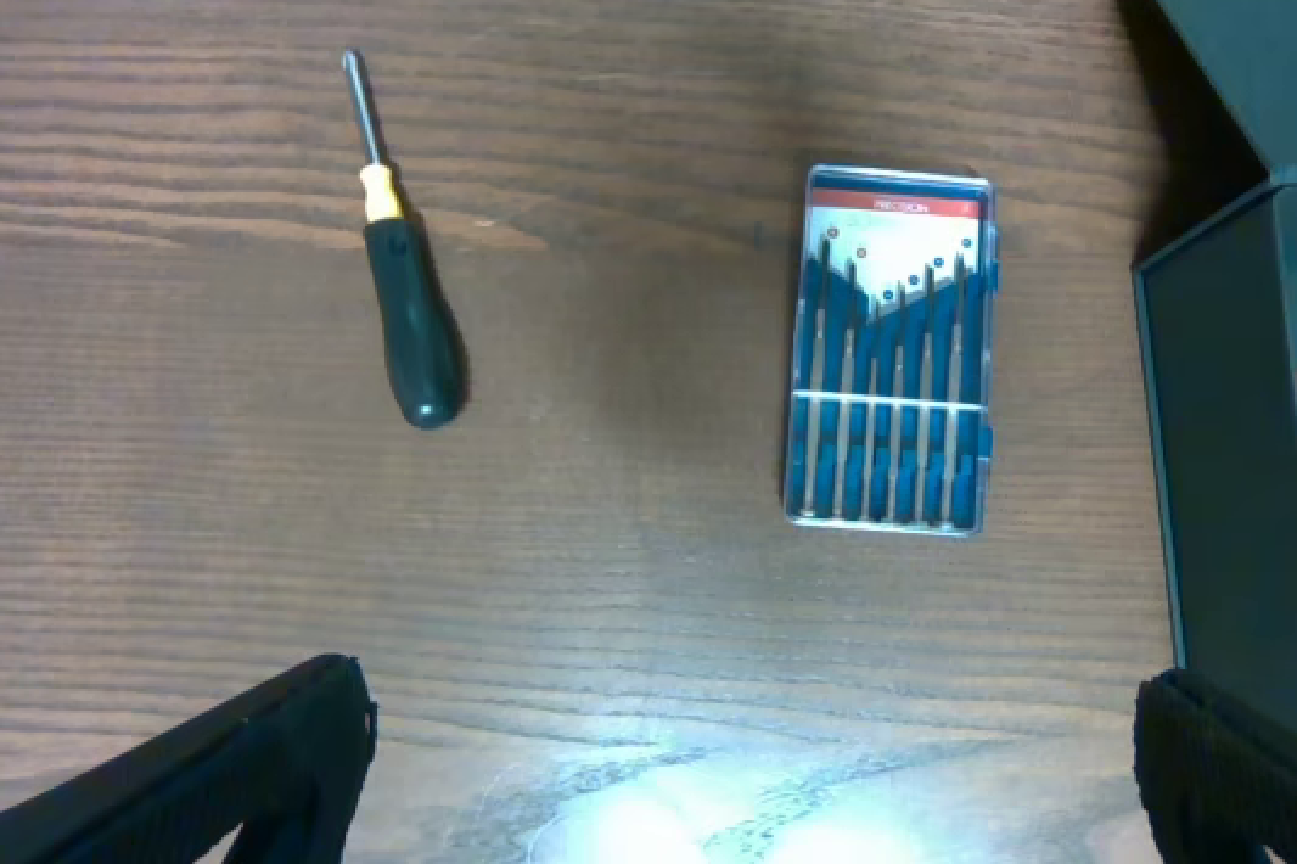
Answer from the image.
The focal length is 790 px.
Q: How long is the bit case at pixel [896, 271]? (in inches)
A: I make the bit case at pixel [896, 271] about 5.3 in.
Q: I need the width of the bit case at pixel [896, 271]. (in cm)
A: 7.1 cm, roughly.
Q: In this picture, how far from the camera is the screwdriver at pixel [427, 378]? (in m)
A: I'd estimate 0.271 m.
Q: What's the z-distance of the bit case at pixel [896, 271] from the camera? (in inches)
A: Depth: 11.6 in.
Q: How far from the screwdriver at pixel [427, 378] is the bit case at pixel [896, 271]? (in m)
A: Close to 0.172 m.
